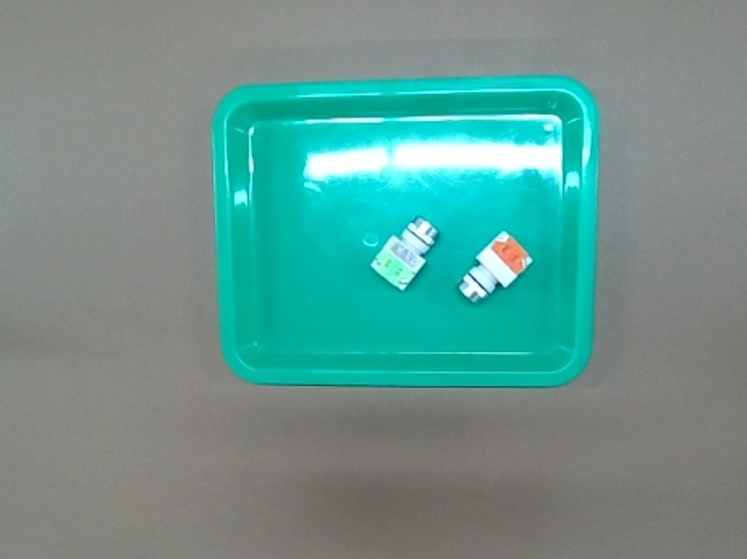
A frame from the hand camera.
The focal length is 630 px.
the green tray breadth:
13 inches
